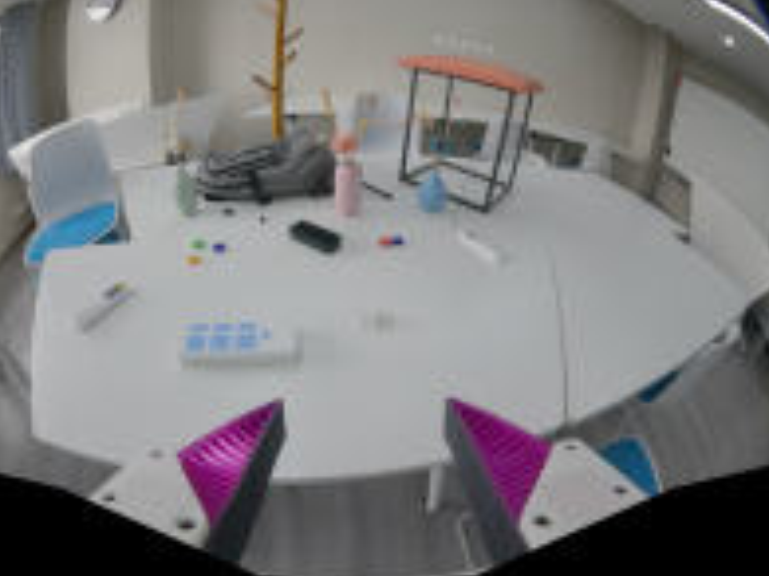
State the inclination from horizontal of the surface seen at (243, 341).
1°.
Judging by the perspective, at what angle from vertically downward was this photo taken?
51°.
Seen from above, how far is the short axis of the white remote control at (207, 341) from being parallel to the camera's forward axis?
10°.
